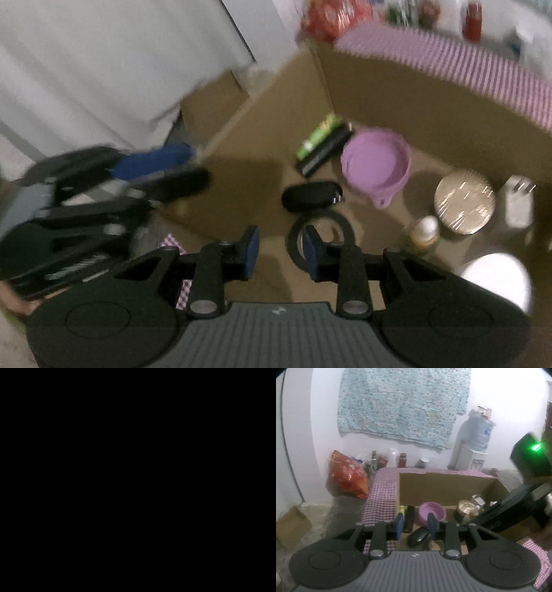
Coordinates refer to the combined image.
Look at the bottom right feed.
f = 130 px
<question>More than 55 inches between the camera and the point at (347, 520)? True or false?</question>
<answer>false</answer>
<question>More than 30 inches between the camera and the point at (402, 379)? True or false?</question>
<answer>true</answer>
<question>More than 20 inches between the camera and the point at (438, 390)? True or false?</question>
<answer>true</answer>
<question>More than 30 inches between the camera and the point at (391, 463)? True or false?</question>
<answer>true</answer>
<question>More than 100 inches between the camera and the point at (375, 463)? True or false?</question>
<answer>false</answer>
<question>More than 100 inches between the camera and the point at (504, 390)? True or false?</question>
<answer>false</answer>
